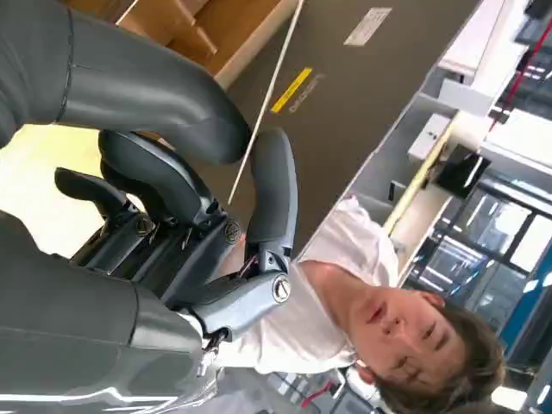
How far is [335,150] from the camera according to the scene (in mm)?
376

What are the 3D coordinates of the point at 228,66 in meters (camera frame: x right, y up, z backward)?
(-0.038, 0.110, -0.292)

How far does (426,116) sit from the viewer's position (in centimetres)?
282.8

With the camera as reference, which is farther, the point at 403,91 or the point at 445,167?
the point at 445,167

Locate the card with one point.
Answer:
(268,89)

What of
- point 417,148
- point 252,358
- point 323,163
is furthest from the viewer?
point 417,148

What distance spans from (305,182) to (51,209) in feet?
0.897

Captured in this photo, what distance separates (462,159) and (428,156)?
49.6cm

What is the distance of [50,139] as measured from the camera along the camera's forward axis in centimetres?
35.0

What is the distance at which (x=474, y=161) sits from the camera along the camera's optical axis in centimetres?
297.3

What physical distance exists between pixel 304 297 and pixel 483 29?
55.1cm

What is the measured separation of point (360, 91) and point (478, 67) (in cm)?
40.7

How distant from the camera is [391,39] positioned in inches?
16.88

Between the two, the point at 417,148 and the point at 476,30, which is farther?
the point at 417,148

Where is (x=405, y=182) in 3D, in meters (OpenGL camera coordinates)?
(0.922, 0.174, -2.722)

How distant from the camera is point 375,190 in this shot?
2750mm

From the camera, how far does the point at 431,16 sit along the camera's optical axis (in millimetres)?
421

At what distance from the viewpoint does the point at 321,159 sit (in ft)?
1.236
